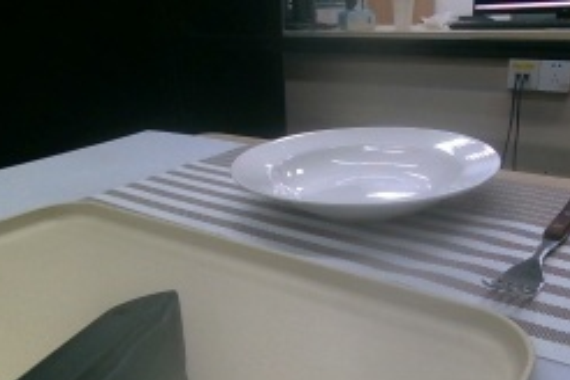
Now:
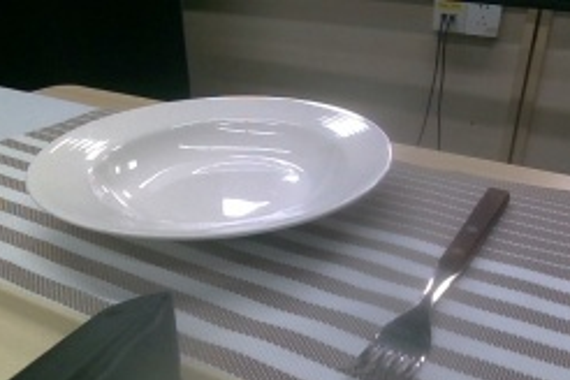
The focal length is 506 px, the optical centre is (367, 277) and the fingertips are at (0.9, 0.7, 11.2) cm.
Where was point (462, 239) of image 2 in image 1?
[561, 219]
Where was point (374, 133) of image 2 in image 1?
[485, 151]
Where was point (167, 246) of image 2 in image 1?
[329, 225]
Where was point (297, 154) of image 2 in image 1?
[421, 166]
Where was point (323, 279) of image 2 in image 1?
[451, 244]
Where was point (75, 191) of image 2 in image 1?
[265, 183]
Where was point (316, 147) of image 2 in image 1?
[436, 161]
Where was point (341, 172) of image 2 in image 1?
[456, 177]
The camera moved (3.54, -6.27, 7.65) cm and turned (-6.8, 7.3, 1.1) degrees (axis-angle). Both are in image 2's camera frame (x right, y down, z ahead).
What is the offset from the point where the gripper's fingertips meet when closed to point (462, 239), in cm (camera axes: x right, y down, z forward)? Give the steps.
Match in image 1: (561, 219)
Lens distortion: small
With the camera's turn undone = (561, 219) rotated by (6.8, -7.3, -1.1) degrees = (492, 157)
Disparity in y = 157 - 239 = -82 px
Pixels from centre = 157 - 277 = -120 px
Depth = (focal length * move down - pixels from centre * move ahead) / disparity = (506 * (-6.27) - (-120) * 7.65) / (-82) = (-3172.62 - (-918)) / (-82) = -2254.62 / (-82) = 27.5 cm
Right of the camera = (x - centre x) * depth / focal length = (462 - 367) * 27.5 / 506 = 5.2 cm
Down from the camera = (y - centre y) * depth / focal length = (239 - 277) * 27.5 / 506 = -2.1 cm
From the fingertips = (right, down, depth) - fingertips = (5.2, -2.1, 27.5) - (0.9, 0.7, 11.2) = (4.3, -2.8, 16.3) cm
Between the fingers? no
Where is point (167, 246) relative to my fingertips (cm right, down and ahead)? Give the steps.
Match in image 1: (329, 225)
Lens distortion: small
With the camera's turn undone = (329, 225) rotated by (6.8, -7.3, -1.1) degrees = (260, 163)
Disparity in x = 260 - 167 = 93 px
Pixels from centre = 260 - 367 = -107 px
Depth = (focal length * move right - pixels from centre * move ahead) / disparity = (506 * 3.54 - (-107) * 7.65) / 93 = (1791.24 - (-818.55)) / 93 = 2609.79 / 93 = 28.1 cm
Right of the camera = (x - centre x) * depth / focal length = (167 - 367) * 28.1 / 506 = -11.1 cm
Down from the camera = (y - centre y) * depth / focal length = (246 - 277) * 28.1 / 506 = -1.7 cm
From the fingertips = (right, down, depth) - fingertips = (-11.1, -1.7, 28.1) - (0.9, 0.7, 11.2) = (-12.0, -2.4, 16.9) cm
Between the fingers? no
